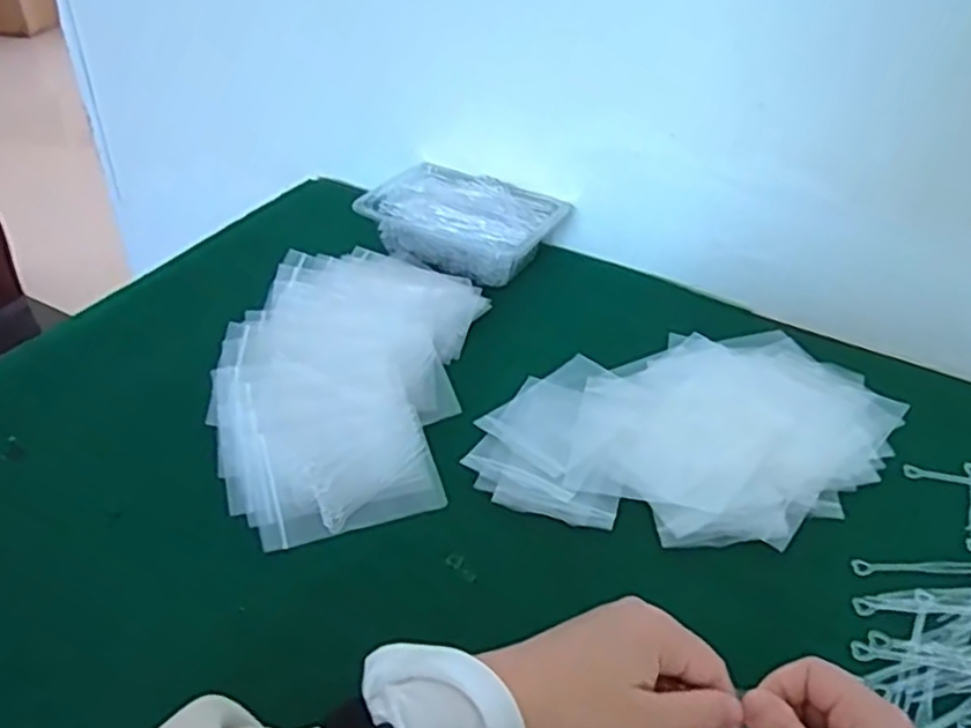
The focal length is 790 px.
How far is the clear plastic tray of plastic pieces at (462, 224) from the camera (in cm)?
76.9
